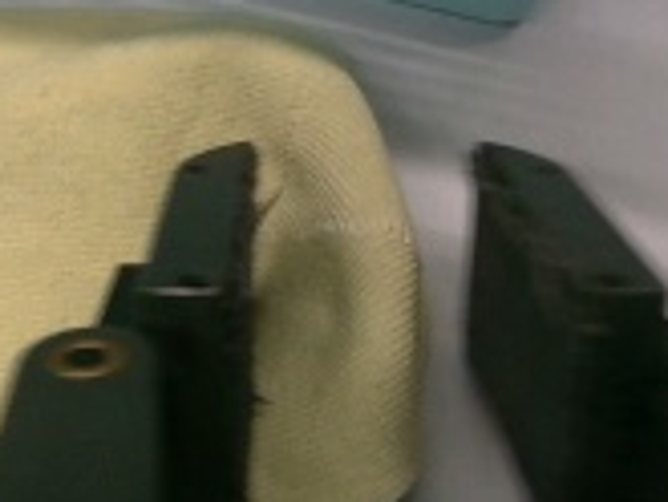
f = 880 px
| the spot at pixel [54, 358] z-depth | 0.065 meters |
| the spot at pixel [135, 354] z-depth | 0.064 meters |
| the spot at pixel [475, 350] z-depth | 0.093 meters |
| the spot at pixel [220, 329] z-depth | 0.070 meters |
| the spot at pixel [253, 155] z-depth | 0.093 meters |
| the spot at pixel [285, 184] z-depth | 0.095 meters |
